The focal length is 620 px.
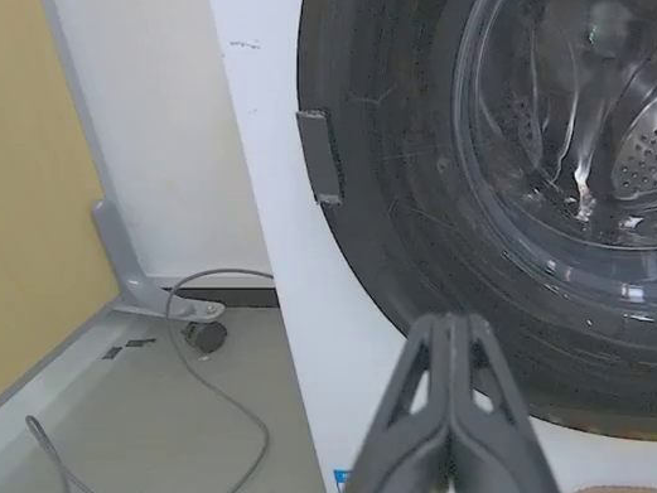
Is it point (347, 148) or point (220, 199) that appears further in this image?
point (220, 199)

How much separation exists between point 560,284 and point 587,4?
0.20m

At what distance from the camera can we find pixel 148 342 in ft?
3.93

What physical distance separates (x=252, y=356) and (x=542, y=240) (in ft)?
2.34

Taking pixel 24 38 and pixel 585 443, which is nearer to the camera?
pixel 585 443

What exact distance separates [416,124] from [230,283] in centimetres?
83.8

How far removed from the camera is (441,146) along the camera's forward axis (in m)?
0.43

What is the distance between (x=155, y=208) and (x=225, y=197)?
138mm

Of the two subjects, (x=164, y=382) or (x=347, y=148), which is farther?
(x=164, y=382)

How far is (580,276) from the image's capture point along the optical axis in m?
0.47

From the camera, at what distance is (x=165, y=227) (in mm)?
1205

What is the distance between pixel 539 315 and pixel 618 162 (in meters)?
0.13

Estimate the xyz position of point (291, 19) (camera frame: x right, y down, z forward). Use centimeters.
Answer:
(-2.2, -14.4, 42.0)

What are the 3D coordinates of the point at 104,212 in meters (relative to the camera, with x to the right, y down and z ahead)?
(-0.371, -0.053, 1.149)

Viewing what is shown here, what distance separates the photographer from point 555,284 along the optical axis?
18.13 inches

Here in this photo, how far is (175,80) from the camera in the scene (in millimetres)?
1057

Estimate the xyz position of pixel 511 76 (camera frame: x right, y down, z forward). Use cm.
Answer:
(12.6, -11.9, 42.3)

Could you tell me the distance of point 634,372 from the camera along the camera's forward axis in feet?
1.40

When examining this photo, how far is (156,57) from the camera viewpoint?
1.05 metres

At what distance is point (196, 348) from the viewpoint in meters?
1.14

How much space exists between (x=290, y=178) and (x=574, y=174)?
0.21 meters
